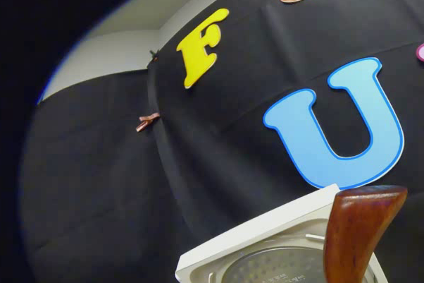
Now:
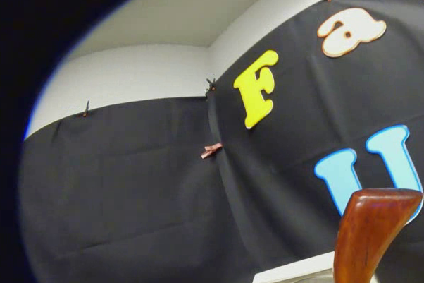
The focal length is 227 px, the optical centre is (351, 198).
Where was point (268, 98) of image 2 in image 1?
[212, 52]
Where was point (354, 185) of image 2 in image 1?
[314, 131]
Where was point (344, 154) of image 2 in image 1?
[301, 96]
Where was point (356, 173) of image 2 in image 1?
[315, 116]
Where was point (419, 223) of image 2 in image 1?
[401, 168]
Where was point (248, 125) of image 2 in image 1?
[187, 85]
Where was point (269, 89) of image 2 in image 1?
[214, 43]
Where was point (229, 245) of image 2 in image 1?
[172, 229]
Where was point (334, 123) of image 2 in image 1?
[288, 63]
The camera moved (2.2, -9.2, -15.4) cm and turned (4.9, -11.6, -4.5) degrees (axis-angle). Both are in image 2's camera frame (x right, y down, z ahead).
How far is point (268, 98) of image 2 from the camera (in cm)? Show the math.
Same point in image 1: (212, 52)
Lens distortion: too large to triangulate
Estimated depth ≈ 75.1 cm
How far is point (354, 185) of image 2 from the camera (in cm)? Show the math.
Same point in image 1: (314, 131)
Lens distortion: too large to triangulate
Estimated depth ≈ 69.6 cm
